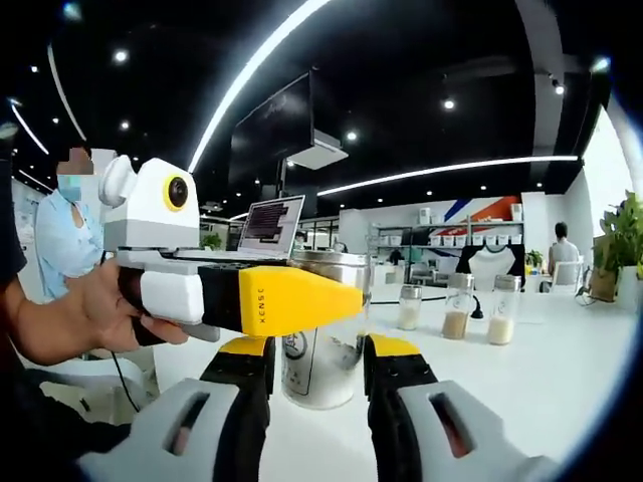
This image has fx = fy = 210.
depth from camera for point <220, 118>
Point <220, 118> sits about 220.0 cm away.

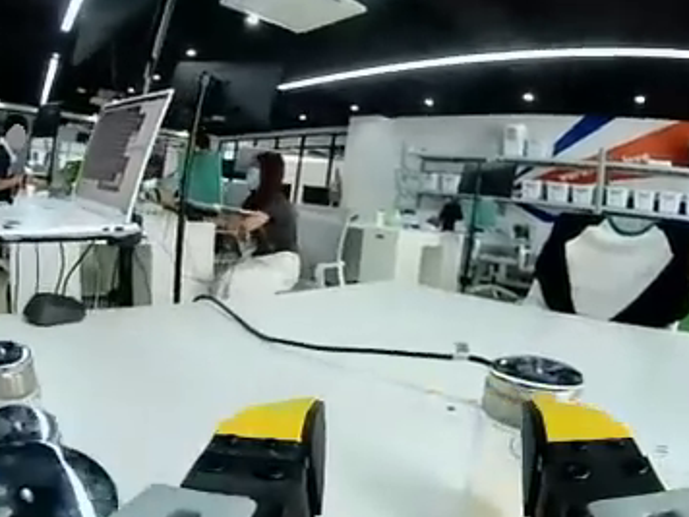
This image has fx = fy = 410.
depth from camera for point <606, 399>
Point <606, 399> sits about 38.8 cm away.

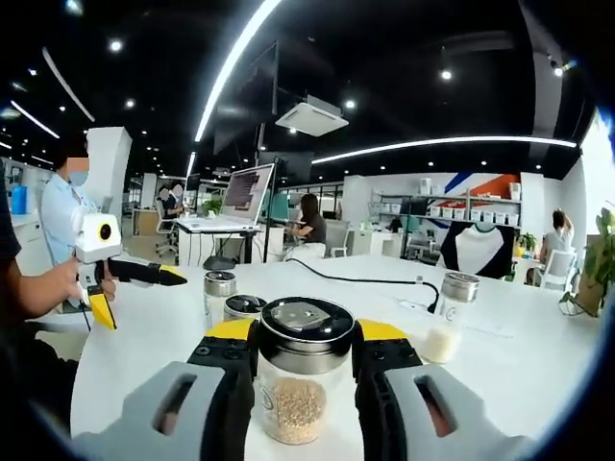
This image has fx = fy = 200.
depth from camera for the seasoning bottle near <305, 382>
The seasoning bottle near <305, 382> sits about 8.3 cm away.

